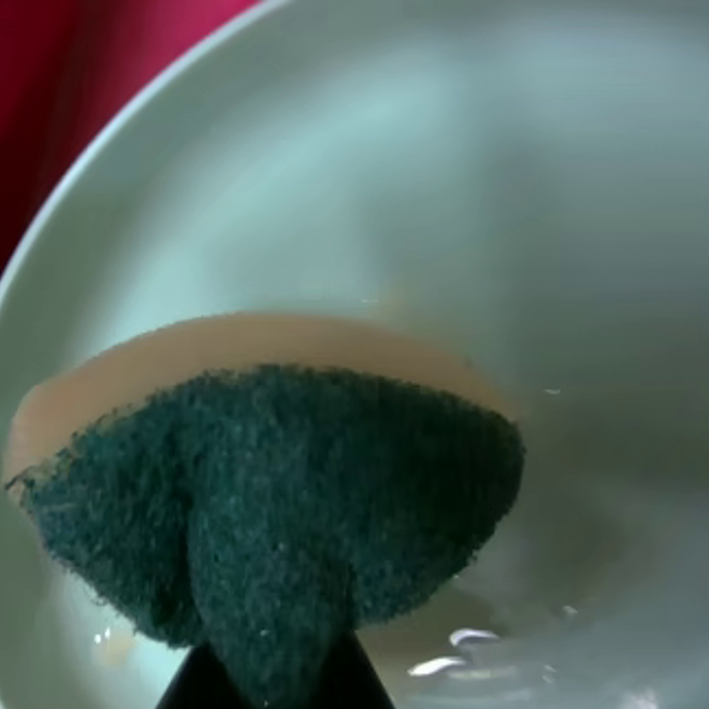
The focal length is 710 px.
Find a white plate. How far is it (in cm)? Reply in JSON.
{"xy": [637, 193], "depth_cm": 11.7}
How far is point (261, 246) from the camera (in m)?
0.118
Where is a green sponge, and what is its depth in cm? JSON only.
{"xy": [268, 506], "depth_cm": 7.7}
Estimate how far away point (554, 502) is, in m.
0.135
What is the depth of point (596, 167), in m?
0.116
